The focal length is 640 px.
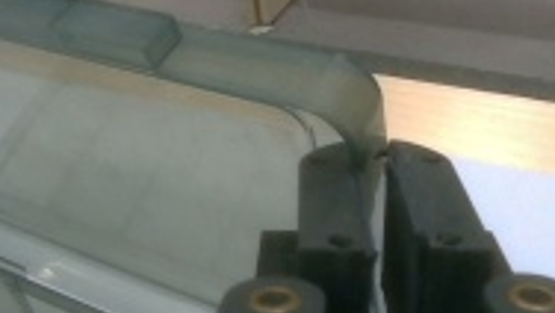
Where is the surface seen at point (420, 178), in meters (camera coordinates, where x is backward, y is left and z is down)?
(-0.094, -0.021, 0.003)

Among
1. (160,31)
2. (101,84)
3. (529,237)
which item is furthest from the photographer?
(529,237)

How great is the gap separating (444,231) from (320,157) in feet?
0.10

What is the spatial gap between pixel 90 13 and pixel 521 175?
248mm

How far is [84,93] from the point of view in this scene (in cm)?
15.0

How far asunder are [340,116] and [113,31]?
0.168 ft

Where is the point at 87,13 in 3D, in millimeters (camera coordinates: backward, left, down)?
(-132, 38, -29)

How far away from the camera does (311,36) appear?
179.3 centimetres

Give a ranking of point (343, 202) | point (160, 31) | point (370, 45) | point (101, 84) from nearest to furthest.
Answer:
point (343, 202)
point (160, 31)
point (101, 84)
point (370, 45)

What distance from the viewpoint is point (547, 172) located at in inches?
13.70

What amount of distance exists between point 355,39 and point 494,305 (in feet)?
5.72

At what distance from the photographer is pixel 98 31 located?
5.01 inches

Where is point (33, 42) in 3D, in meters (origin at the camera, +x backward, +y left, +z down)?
(-0.135, 0.050, -0.023)

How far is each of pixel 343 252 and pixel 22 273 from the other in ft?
0.63

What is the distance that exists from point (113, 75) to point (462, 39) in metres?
1.71

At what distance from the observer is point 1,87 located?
0.17m

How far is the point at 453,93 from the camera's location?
41.4cm

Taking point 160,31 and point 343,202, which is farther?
point 160,31

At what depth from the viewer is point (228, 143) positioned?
0.13 m

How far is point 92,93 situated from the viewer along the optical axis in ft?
0.48

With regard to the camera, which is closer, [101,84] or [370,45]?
[101,84]

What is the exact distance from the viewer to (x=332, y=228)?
0.265ft
